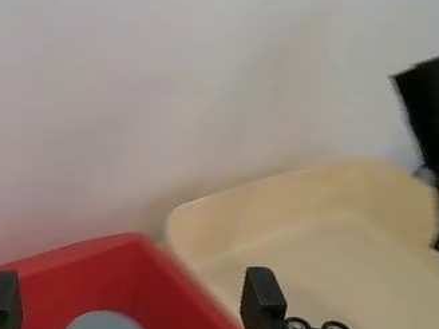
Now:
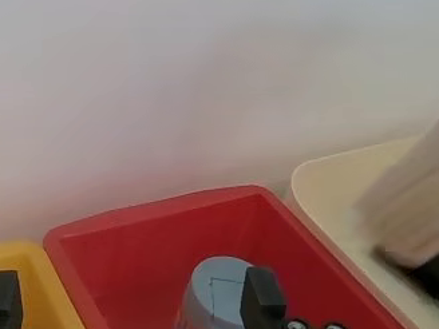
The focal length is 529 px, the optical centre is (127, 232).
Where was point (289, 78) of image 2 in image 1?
[157, 130]
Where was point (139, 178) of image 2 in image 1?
[14, 234]
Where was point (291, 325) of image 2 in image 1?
on the gripper
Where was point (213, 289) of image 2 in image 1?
out of view
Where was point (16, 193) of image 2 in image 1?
out of view
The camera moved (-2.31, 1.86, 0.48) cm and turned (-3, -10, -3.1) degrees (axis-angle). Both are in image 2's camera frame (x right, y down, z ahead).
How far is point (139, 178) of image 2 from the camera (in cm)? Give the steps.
In image 1: (14, 234)
Lens distortion: small
Without the rotation = (14, 234) rotated by (3, 10, 3.1) degrees = (109, 203)
Parallax in x = 109 − 139 = -30 px
Pixels from centre = 109 − 127 = -18 px
Depth = (focal length × move right − pixels from centre × move ahead) / parallax = (529 × (-2.31) − (-18) × 0.48) / (-30) = (-1221.99 − (-8.64)) / (-30) = -1213.35 / (-30) = 40.4 cm
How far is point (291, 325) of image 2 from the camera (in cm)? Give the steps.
In image 1: it moves with the camera, so can't triangulate
Depth by eye ≈ 15.2 cm
